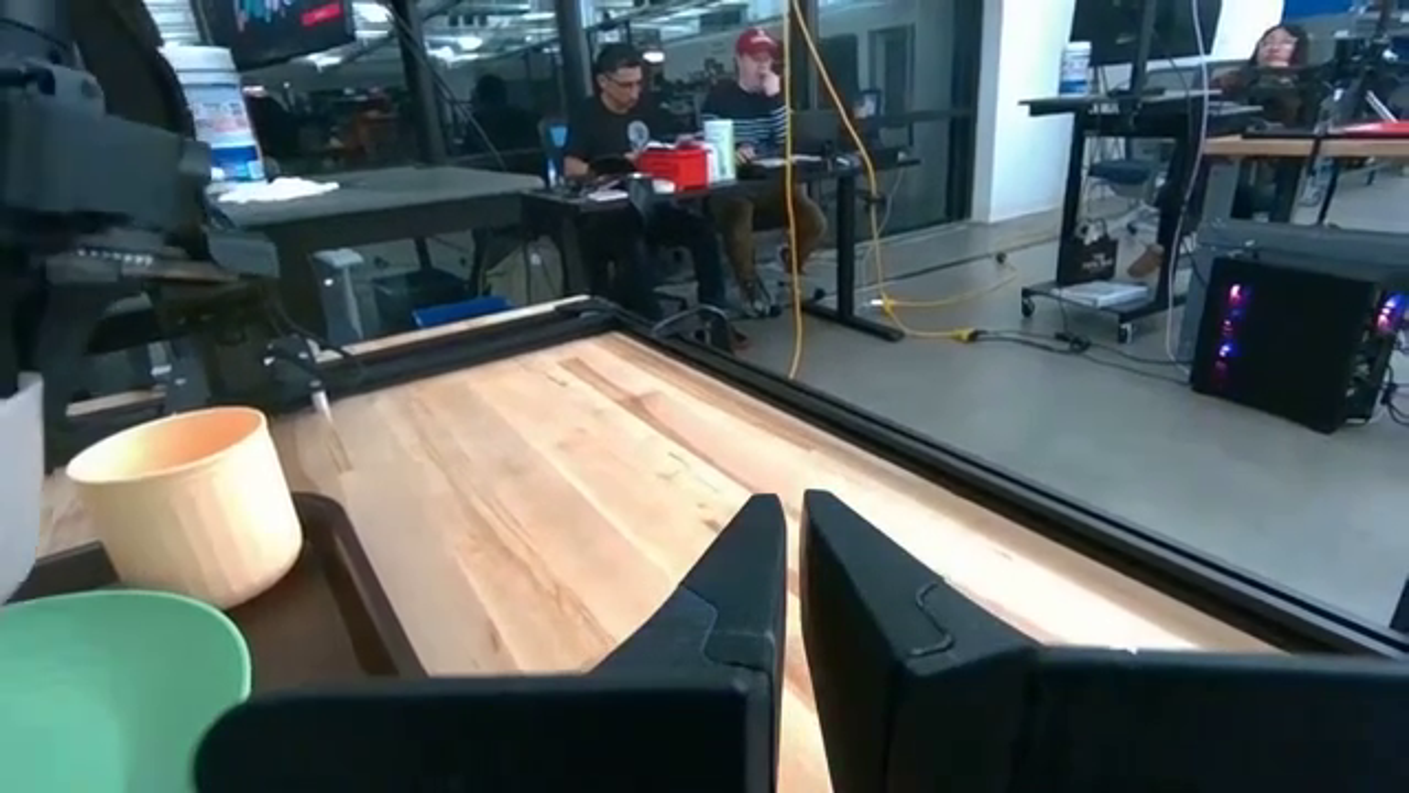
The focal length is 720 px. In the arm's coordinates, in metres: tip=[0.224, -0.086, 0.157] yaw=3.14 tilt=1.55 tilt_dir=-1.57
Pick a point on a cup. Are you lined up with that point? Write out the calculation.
Cup: at (179, 483)
Spot straight below the gripper: below the image
Offset right in the image: about -0.283 m
Offset up in the image: about 0.211 m
Image right, in the arm's axes = (cos(yaw), sin(yaw)) = (cos(3.14), sin(3.14)) = (-1.000, 0.002)
Image up, in the arm's axes = (-sin(yaw), cos(yaw)) = (-0.002, -1.000)
Move = offset right * image right + offset up * image up = -0.283 * (-1.000, 0.002) + 0.211 * (-0.002, -1.000) = (0.283, -0.212) m
Goal = tip + move = (0.224, -0.086) + (0.283, -0.212) = (0.507, -0.298) m
Distance to move = sqrt(0.283^2 + (-0.212)^2) = 0.354 m
Lined up (within 0.02 m)? 0.354 >= 0.02, so no
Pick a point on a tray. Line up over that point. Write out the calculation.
Tray: at (320, 626)
Spot straight below the gripper: below the image
Offset right in the image: about -0.232 m
Offset up in the image: about 0.204 m
Image right, in the arm's axes = (cos(yaw), sin(yaw)) = (cos(3.14), sin(3.14)) = (-1.000, 0.002)
Image up, in the arm's axes = (-sin(yaw), cos(yaw)) = (-0.002, -1.000)
Move = offset right * image right + offset up * image up = -0.232 * (-1.000, 0.002) + 0.204 * (-0.002, -1.000) = (0.232, -0.204) m
Goal = tip + move = (0.224, -0.086) + (0.232, -0.204) = (0.456, -0.290) m
Distance to move = sqrt(0.232^2 + (-0.204)^2) = 0.309 m
Lined up to begin with (within 0.02 m)? 0.309 >= 0.02, so no
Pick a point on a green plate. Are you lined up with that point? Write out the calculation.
Green plate: at (124, 659)
Spot straight below the gripper: below the image
Offset right in the image: about -0.301 m
Offset up in the image: about 0.166 m
Image right, in the arm's axes = (cos(yaw), sin(yaw)) = (cos(3.14), sin(3.14)) = (-1.000, 0.002)
Image up, in the arm's axes = (-sin(yaw), cos(yaw)) = (-0.002, -1.000)
Move = offset right * image right + offset up * image up = -0.301 * (-1.000, 0.002) + 0.166 * (-0.002, -1.000) = (0.301, -0.167) m
Goal = tip + move = (0.224, -0.086) + (0.301, -0.167) = (0.525, -0.253) m
Distance to move = sqrt(0.301^2 + (-0.167)^2) = 0.344 m
Lined up (within 0.02 m)? 0.344 >= 0.02, so no
